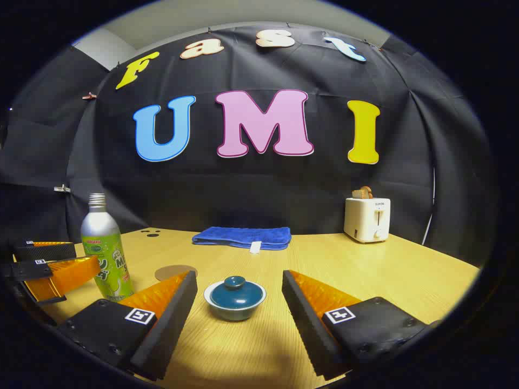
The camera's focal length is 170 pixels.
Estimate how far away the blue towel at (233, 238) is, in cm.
61.2
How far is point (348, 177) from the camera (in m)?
0.587
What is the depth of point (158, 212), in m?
0.775
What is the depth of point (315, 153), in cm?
59.1
